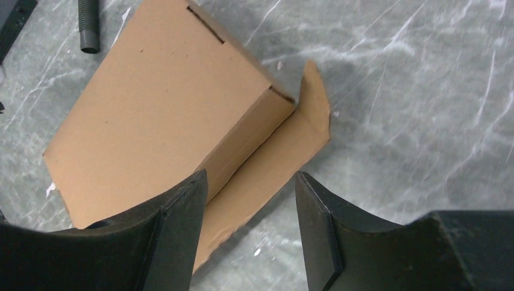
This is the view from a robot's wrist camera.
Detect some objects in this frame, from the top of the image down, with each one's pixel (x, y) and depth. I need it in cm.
- black cylindrical tube: [94, 28]; 38.5 cm
- brown cardboard box: [176, 96]; 23.7 cm

